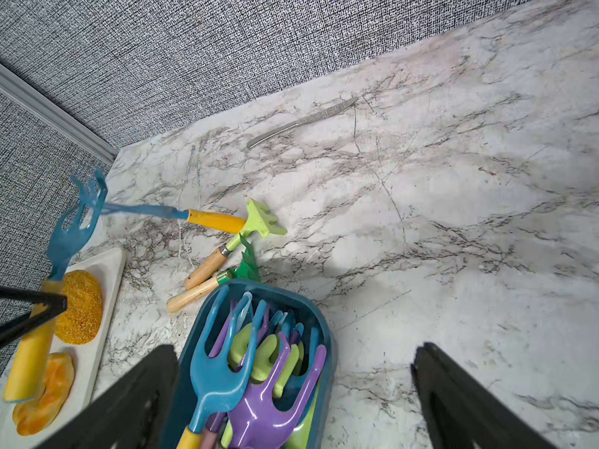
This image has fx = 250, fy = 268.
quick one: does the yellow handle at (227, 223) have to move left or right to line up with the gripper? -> Right
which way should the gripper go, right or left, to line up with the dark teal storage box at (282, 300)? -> Left
